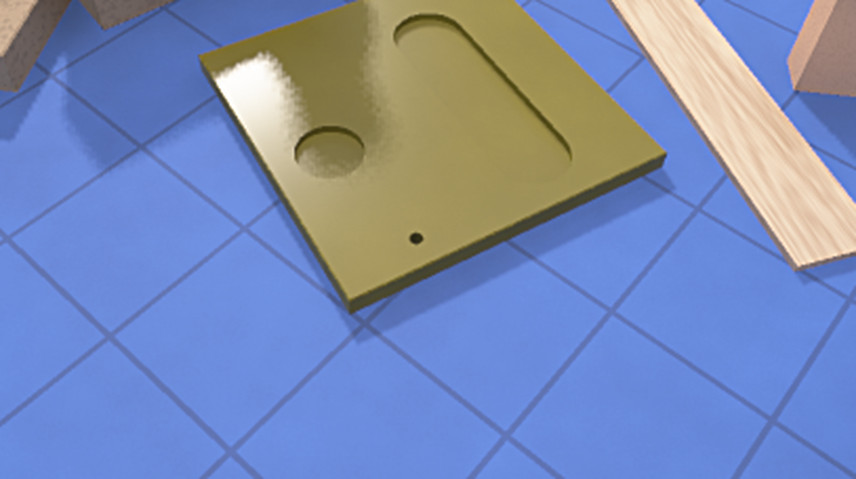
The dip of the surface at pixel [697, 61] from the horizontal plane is 0°.
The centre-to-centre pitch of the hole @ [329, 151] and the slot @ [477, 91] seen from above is 64 mm.
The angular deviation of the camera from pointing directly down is 36°.
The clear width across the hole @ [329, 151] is 26 mm.
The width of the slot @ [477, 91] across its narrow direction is 30 mm.
